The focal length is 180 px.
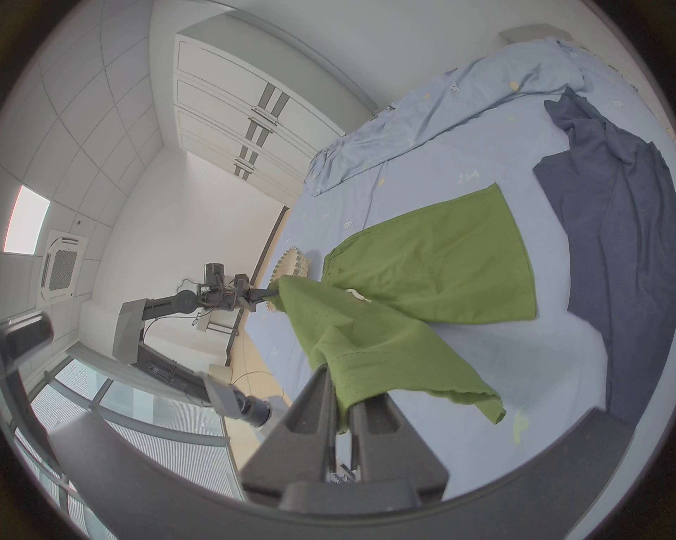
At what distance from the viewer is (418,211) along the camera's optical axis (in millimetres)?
407

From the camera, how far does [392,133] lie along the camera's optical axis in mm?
558

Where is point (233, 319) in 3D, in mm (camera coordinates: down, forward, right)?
(991, 3286, -2082)

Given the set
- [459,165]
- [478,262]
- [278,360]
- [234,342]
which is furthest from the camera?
[234,342]

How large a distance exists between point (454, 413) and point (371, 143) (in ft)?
2.88

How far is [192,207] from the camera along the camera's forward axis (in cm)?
262.1

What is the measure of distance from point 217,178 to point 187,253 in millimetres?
1474

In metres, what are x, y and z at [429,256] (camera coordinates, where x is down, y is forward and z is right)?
(-0.027, 0.338, 0.184)

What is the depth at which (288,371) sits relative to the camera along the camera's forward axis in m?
0.56

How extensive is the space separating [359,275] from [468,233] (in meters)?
0.26

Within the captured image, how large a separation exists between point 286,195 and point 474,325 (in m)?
2.42

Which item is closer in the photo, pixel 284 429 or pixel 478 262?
pixel 284 429

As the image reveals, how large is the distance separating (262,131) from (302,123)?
1.359 ft

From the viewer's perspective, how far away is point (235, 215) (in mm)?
3106

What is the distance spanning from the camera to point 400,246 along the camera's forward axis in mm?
412

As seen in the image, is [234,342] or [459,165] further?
[234,342]

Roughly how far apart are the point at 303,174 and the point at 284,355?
1722 mm

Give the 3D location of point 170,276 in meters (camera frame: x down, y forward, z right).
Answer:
(0.114, 2.522, -2.941)

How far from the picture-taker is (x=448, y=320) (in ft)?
0.86

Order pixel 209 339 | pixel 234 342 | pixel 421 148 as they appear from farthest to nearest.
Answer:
pixel 234 342, pixel 209 339, pixel 421 148

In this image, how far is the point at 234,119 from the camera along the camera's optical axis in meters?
1.15

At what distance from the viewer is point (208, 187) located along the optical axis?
2.73 m
